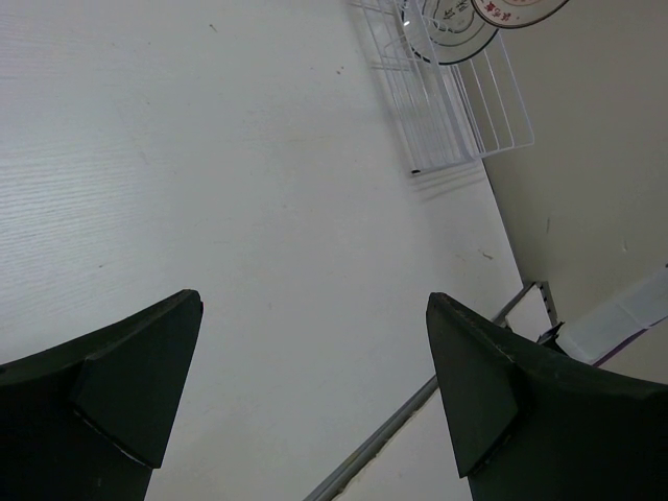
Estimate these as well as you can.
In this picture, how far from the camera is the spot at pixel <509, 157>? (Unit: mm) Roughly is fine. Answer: 932 millimeters
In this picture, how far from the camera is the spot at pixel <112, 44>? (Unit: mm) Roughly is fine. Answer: 388 millimeters
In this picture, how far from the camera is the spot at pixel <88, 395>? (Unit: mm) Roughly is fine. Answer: 83 millimeters
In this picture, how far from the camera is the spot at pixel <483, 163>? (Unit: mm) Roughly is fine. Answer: 941 millimeters
